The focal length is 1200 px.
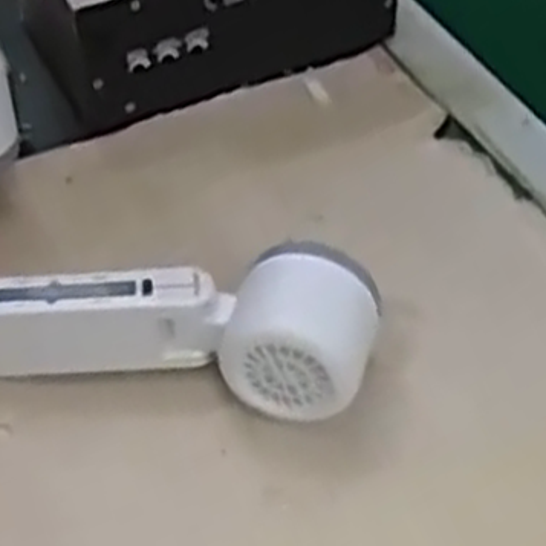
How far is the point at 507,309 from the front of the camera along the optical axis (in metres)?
0.539

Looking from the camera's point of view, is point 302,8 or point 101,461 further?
point 302,8

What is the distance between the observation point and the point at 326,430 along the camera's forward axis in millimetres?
500

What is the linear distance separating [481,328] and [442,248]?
0.169ft

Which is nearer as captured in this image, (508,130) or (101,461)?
(101,461)

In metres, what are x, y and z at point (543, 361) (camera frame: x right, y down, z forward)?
(0.116, 0.038, 0.518)

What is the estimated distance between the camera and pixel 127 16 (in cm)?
57.5

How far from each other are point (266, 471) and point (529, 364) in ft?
0.406

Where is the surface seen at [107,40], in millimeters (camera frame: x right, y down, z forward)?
(-80, -112, 579)

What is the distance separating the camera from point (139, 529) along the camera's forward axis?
0.467m

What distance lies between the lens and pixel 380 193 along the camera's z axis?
1.949 ft

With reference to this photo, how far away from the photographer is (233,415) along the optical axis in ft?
1.651

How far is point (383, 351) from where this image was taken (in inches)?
20.60

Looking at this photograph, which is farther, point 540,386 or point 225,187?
point 225,187

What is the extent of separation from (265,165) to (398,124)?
2.86 inches

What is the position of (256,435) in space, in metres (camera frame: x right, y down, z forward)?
(-0.007, 0.067, 0.499)

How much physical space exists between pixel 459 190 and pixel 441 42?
112mm

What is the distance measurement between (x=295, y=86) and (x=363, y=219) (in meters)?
0.098

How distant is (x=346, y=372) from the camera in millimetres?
480

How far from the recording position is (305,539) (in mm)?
461

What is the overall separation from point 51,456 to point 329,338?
0.124 meters
